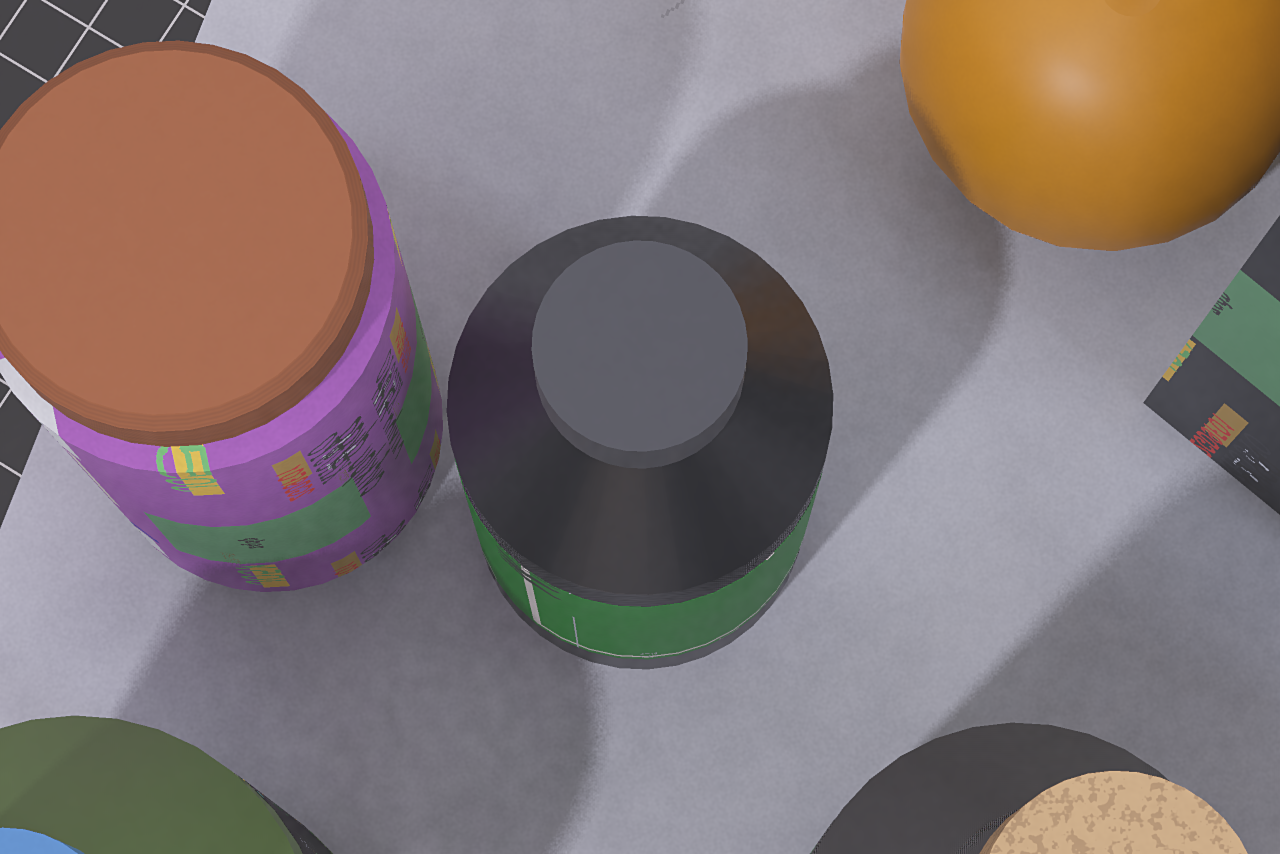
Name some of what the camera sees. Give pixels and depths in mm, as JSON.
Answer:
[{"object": "jar", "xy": [215, 313], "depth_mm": 457}]

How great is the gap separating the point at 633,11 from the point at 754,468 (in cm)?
14.9

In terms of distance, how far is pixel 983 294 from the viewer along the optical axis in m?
0.604

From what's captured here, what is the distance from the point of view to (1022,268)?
605 millimetres

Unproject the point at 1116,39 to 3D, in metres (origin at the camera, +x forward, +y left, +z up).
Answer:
(0.546, -0.077, 0.063)

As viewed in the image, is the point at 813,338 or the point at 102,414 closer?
the point at 102,414

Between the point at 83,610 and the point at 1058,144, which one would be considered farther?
the point at 83,610

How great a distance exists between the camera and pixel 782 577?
1.863 ft

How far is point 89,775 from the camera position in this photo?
1.497ft

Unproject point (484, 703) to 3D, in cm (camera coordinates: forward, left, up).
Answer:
(59.0, 2.7, -4.8)

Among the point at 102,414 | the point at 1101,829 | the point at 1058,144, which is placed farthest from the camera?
the point at 1058,144

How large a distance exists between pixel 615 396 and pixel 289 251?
0.161 ft

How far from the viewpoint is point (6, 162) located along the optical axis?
0.461 meters

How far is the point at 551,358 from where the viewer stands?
0.467 metres

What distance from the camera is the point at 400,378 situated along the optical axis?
1.676 ft

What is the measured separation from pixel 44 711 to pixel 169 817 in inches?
5.57

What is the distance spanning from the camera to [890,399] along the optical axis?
0.600m

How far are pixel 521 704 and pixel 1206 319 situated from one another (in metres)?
0.140
